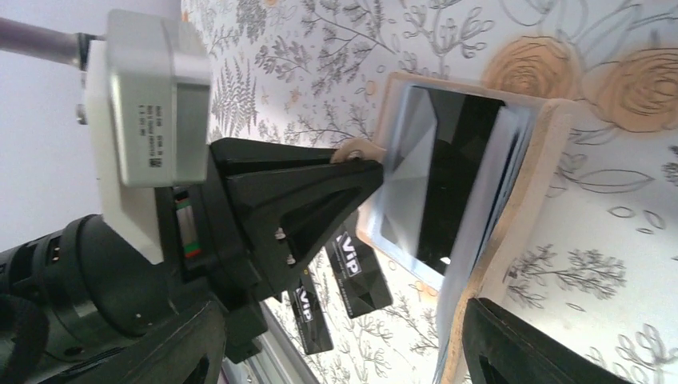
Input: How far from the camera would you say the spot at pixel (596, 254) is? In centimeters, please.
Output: 12.5 cm.
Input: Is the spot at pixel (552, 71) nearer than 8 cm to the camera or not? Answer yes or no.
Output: No.
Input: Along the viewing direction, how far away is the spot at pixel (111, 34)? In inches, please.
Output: 3.4 in.
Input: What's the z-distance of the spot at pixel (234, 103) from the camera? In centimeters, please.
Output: 40.4 cm.
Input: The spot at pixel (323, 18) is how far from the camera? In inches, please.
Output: 9.8 in.
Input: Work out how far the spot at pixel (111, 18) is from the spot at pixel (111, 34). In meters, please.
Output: 0.012 m.
